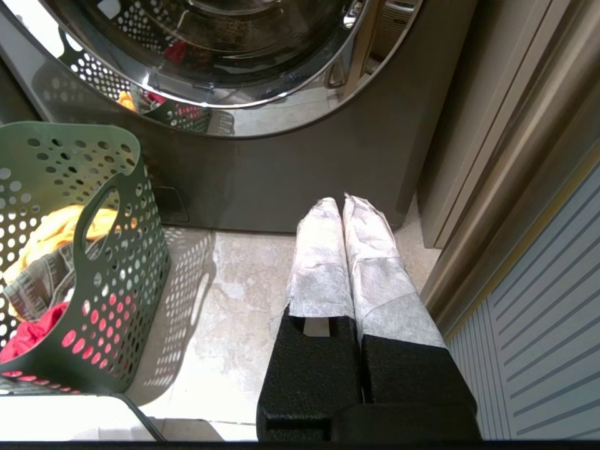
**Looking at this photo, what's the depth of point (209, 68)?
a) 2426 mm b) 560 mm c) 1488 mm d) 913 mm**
b

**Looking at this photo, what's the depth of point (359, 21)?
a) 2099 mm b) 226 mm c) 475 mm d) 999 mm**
c

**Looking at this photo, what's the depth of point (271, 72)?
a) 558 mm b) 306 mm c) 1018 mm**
a

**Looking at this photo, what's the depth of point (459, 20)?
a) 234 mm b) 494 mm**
b

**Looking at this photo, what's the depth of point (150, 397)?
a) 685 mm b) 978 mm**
a

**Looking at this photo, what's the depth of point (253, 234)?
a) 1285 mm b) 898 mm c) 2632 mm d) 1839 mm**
b

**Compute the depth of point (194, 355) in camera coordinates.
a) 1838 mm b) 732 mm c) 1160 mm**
b

